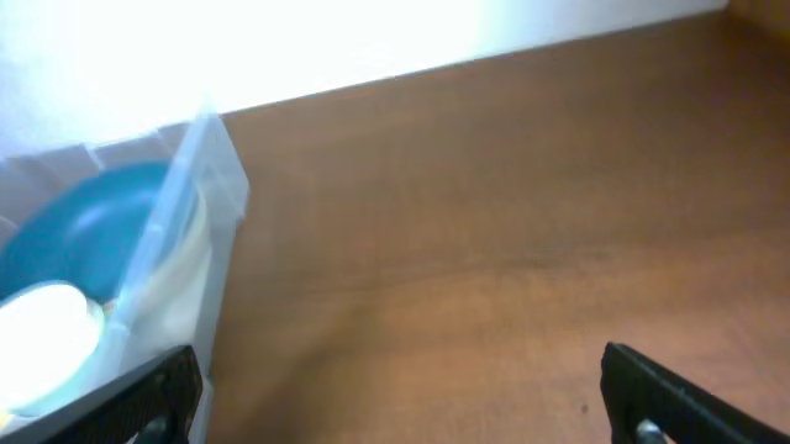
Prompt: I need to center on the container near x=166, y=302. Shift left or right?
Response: left

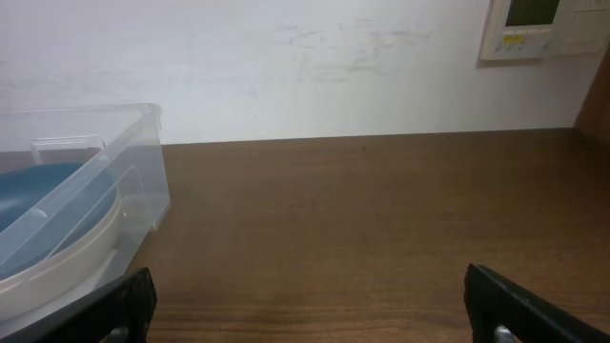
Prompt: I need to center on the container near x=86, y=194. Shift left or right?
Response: left

